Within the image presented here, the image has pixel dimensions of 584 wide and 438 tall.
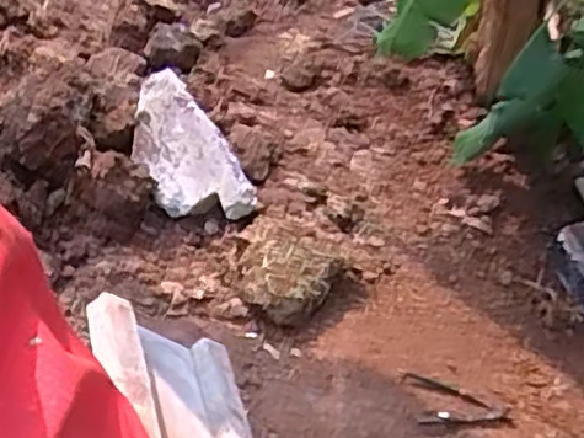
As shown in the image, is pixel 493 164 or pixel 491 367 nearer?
pixel 491 367

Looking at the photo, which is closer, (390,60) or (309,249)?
(309,249)

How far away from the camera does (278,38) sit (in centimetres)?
235.8

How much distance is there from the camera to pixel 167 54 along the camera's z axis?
6.875 feet

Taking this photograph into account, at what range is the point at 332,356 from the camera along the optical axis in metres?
1.660

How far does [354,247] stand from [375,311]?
14.7 cm

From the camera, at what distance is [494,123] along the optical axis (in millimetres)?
2096

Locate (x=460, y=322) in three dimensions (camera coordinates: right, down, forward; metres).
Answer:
(0.363, 0.230, 1.819)

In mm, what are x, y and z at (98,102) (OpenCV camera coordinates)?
(-455, -276, 1828)

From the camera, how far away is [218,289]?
172.1 centimetres

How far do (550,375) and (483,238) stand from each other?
1.225ft

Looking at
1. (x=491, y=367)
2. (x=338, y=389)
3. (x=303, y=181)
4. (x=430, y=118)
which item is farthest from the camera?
(x=430, y=118)

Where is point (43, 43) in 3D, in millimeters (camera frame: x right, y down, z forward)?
(-666, -474, 2062)

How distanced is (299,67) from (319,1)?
55.5 centimetres

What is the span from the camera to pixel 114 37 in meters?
2.145

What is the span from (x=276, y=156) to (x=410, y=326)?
1.756ft

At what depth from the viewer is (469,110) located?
7.140 feet

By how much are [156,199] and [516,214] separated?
893mm

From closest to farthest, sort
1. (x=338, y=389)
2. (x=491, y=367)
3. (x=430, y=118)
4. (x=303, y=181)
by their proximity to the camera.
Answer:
1. (x=338, y=389)
2. (x=491, y=367)
3. (x=303, y=181)
4. (x=430, y=118)

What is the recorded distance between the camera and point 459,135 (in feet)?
7.092

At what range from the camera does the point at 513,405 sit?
66.63 inches

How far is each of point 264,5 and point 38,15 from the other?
29.36 inches

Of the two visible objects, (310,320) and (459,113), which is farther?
(459,113)
